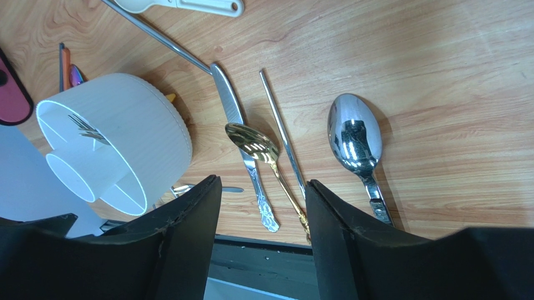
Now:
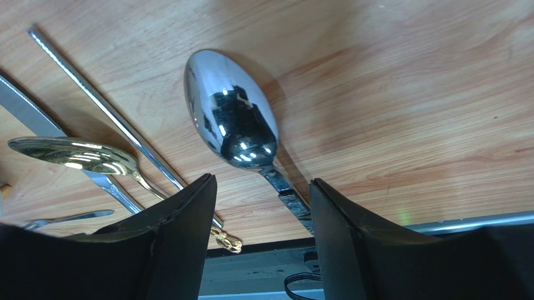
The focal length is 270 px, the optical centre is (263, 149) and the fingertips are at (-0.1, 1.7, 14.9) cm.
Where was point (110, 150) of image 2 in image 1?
[271, 143]
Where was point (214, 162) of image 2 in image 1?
[329, 167]
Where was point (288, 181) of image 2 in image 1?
[379, 193]
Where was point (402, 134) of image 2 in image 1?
[478, 174]
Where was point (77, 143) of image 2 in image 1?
[259, 134]
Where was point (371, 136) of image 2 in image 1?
[451, 170]
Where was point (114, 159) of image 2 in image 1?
[268, 150]
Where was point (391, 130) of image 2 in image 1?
[468, 168]
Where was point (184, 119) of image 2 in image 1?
[320, 133]
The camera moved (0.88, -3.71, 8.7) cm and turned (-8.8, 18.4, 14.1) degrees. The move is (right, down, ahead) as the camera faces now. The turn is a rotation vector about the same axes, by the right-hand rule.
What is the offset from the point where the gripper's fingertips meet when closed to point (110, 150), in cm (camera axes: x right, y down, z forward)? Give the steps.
In image 1: (271, 143)
Lens distortion: small
Without the rotation = (271, 143) rotated by (8.8, -18.4, -14.1) degrees = (175, 109)
Disparity in x = 175 - 110 = 65 px
Pixels from centre = 175 - 263 = -88 px
Depth = (focal length · move right - pixels from centre · move ahead) / disparity = (270 · 0.88 - (-88) · 8.7) / 65 = (237.6 - (-765.6)) / 65 = 1003.2 / 65 = 15.4 cm
Right of the camera = (x - centre x) · depth / focal length = (110 - 263) · 15.4 / 270 = -8.7 cm
Down from the camera = (y - centre y) · depth / focal length = (150 - 149) · 15.4 / 270 = 0.1 cm
From the fingertips = (right, down, depth) - fingertips = (-8.7, 0.1, 15.4) - (-0.1, 1.7, 14.9) = (-8.6, -1.6, 0.5) cm
Between the fingers? no
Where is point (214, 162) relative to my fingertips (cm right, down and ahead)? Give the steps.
In image 1: (329, 167)
Lens distortion: small
Without the rotation = (329, 167) rotated by (8.8, -18.4, -14.1) degrees = (239, 120)
Disparity in y = 120 - 162 = -42 px
Pixels from centre = 120 - 149 = -29 px
Depth = (focal length · move down - pixels from centre · move ahead) / disparity = (270 · (-3.71) - (-29) · 8.7) / (-42) = (-1001.7 - (-252.3)) / (-42) = -749.4 / (-42) = 17.8 cm
Right of the camera = (x - centre x) · depth / focal length = (214 - 263) · 17.8 / 270 = -3.2 cm
Down from the camera = (y - centre y) · depth / focal length = (162 - 149) · 17.8 / 270 = 0.9 cm
From the fingertips = (right, down, depth) - fingertips = (-3.2, 0.9, 17.8) - (-0.1, 1.7, 14.9) = (-3.1, -0.8, 2.9) cm
Between the fingers? no
